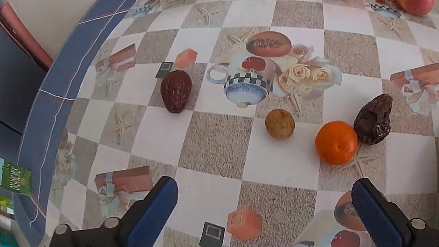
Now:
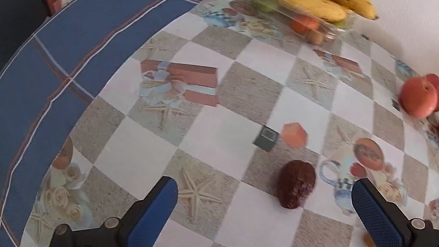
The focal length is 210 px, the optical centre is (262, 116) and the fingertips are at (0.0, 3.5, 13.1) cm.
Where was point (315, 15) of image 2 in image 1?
out of view
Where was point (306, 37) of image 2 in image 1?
out of view
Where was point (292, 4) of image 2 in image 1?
out of view
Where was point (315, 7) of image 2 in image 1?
out of view
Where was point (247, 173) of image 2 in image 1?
[151, 98]
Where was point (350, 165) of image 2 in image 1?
[243, 61]
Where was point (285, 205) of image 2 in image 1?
[171, 111]
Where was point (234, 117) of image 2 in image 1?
[144, 67]
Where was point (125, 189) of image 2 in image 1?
[90, 140]
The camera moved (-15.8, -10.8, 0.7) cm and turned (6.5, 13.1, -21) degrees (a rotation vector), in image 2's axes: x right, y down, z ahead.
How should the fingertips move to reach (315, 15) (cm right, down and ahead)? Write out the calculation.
Match in image 1: out of view, so can't triangulate
Depth ≈ 27.6 cm
Right of the camera ≈ 7.7 cm
Down from the camera ≈ -14.7 cm
From the fingertips = (right, down, depth) − fingertips = (7.7, -14.7, 27.6) − (0.0, 3.5, 13.1) = (7.7, -18.2, 14.5) cm
Would the fingertips close on that exact spot? no
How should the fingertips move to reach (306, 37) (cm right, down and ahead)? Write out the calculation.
Match in image 1: out of view, so can't triangulate
Depth ≈ 31.2 cm
Right of the camera ≈ 7.0 cm
Down from the camera ≈ -12.5 cm
From the fingertips = (right, down, depth) − fingertips = (7.0, -12.5, 31.2) − (0.0, 3.5, 13.1) = (7.0, -16.0, 18.1) cm
Would the fingertips close on that exact spot? no
